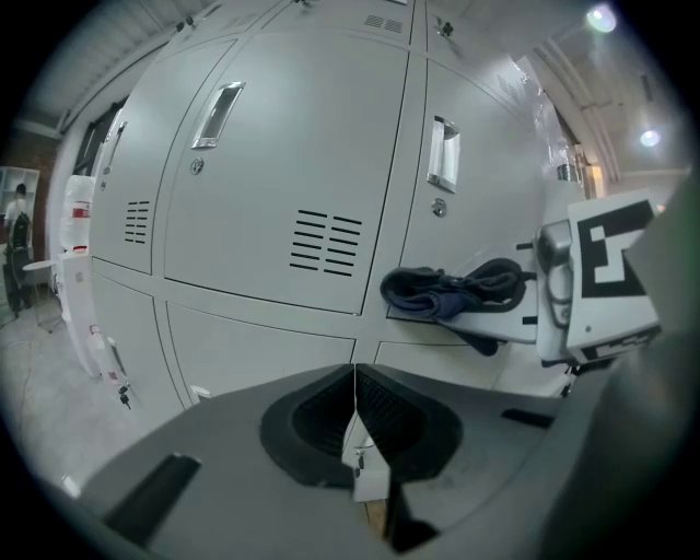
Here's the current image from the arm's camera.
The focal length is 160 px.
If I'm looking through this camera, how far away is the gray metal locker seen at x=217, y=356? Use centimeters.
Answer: It's 17.1 cm away.
